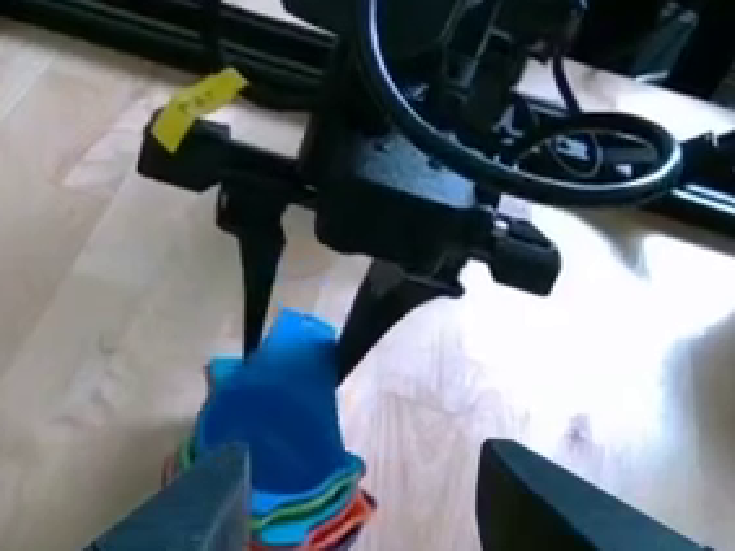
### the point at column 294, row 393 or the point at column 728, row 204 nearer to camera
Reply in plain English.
The closer one is the point at column 294, row 393.

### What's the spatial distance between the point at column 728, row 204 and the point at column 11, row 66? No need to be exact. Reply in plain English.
I get 52 cm.

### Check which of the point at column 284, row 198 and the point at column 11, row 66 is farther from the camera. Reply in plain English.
Probably the point at column 11, row 66.

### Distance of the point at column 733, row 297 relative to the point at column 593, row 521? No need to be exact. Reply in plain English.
roughly 56 cm

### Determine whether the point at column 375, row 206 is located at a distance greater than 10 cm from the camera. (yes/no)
Yes.

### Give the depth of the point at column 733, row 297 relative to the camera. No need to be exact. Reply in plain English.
60 cm or so.

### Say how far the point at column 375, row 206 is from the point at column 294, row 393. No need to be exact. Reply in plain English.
They're about 9 cm apart.

